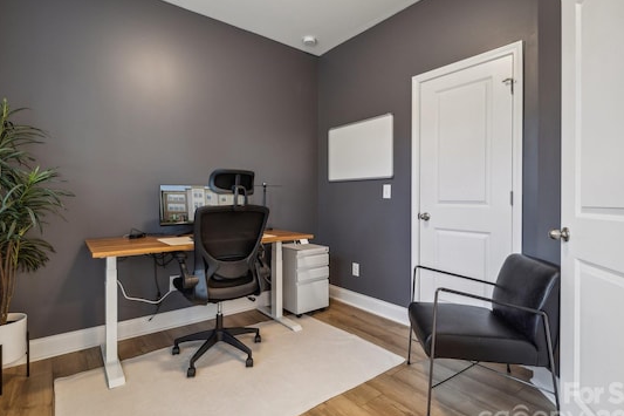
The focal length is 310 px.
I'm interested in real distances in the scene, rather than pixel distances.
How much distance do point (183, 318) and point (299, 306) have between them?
3.32 feet

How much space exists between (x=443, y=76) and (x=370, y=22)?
3.29 feet

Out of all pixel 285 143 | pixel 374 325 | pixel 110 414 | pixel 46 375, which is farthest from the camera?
pixel 285 143

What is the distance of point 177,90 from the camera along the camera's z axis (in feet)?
8.78

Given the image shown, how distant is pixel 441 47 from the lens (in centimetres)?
247

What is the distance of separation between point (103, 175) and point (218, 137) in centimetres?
99

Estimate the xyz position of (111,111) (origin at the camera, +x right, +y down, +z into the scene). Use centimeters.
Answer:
(-154, -74, 238)

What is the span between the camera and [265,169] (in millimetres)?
3232

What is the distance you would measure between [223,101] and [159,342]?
2.13 metres

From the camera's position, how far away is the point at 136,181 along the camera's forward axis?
8.20ft

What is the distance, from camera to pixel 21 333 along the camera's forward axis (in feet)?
6.06

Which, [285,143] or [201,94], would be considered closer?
[201,94]

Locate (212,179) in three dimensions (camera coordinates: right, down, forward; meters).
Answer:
(-0.60, -0.17, 1.89)

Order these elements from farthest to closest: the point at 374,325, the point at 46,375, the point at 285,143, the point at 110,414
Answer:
the point at 285,143 > the point at 374,325 > the point at 46,375 > the point at 110,414

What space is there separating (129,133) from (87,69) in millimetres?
508

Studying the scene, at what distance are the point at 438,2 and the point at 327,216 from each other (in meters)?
2.21

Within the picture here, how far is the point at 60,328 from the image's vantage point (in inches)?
87.1

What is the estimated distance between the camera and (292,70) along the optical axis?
3.42 m

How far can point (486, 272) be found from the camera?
7.35 ft

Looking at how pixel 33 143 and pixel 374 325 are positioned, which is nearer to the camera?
pixel 33 143

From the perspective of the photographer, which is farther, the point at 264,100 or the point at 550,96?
the point at 264,100

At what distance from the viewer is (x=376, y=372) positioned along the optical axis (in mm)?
1998

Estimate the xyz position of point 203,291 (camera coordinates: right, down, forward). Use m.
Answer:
(-0.68, 0.51, 1.95)
